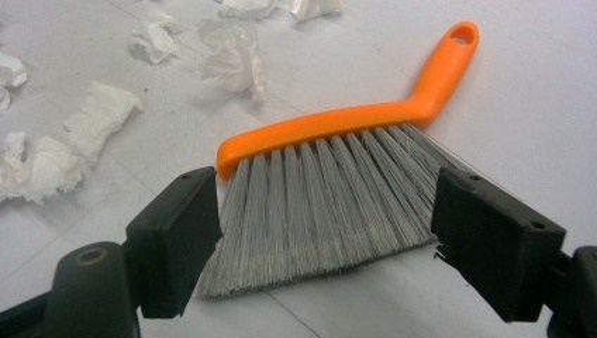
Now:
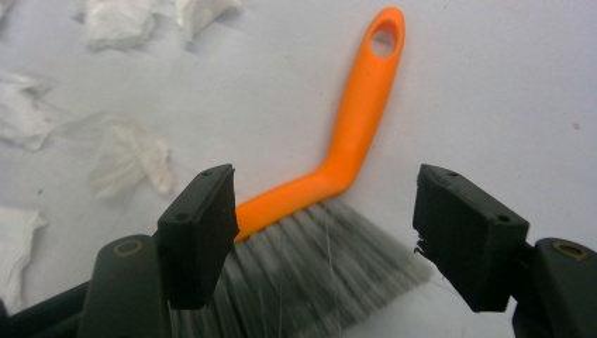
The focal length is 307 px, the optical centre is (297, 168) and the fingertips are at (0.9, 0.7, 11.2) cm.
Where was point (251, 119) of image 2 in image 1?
[339, 75]
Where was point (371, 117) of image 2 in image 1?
[449, 81]
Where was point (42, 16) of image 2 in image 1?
out of view
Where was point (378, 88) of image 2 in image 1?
[457, 62]
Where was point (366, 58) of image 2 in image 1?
[447, 43]
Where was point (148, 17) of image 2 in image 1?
[273, 1]
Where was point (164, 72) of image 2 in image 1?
[273, 37]
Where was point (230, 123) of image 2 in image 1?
[320, 75]
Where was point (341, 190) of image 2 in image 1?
[424, 120]
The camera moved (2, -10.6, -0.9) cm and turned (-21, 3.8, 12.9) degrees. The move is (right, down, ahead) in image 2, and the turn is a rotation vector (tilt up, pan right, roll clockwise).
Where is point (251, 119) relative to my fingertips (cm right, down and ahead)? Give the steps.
In image 1: (339, 75)
Lens distortion: small
Corrected for the turn = (339, 75) rotated by (21, -3.8, -12.9) degrees = (284, -76)
Parallax in y = -76 - 119 = -195 px
Pixels from centre = -76 - 168 = -244 px
Depth = (focal length * move down - pixels from centre * move ahead) / parallax = (307 * (-10.6) - (-244) * (-0.9)) / (-195) = (-3254.2 - 219.6) / (-195) = -3473.8 / (-195) = 17.8 cm
Right of the camera = (x - centre x) * depth / focal length = (251 - 297) * 17.8 / 307 = -2.7 cm
Down from the camera = (y - centre y) * depth / focal length = (119 - 168) * 17.8 / 307 = -2.8 cm
Offset = (right, down, depth) - fingertips = (-2.7, -2.8, 17.8) - (0.9, 0.7, 11.2) = (-3.6, -3.5, 6.6) cm
Between the fingers? no
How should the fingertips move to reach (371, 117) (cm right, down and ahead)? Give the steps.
In image 1: (449, 81)
Lens distortion: small
Corrected for the turn = (449, 81) rotated by (21, -3.8, -12.9) degrees = (413, -95)
Parallax in y = -95 - 117 = -212 px
Pixels from centre = -95 - 168 = -263 px
Depth = (focal length * move down - pixels from centre * move ahead) / parallax = (307 * (-10.6) - (-263) * (-0.9)) / (-212) = (-3254.2 - 236.7) / (-212) = -3490.9 / (-212) = 16.5 cm
Right of the camera = (x - centre x) * depth / focal length = (371 - 297) * 16.5 / 307 = 4.0 cm
Down from the camera = (y - centre y) * depth / focal length = (117 - 168) * 16.5 / 307 = -2.7 cm
Offset = (right, down, depth) - fingertips = (4.0, -2.7, 16.5) - (0.9, 0.7, 11.2) = (3.1, -3.4, 5.3) cm
Between the fingers? no
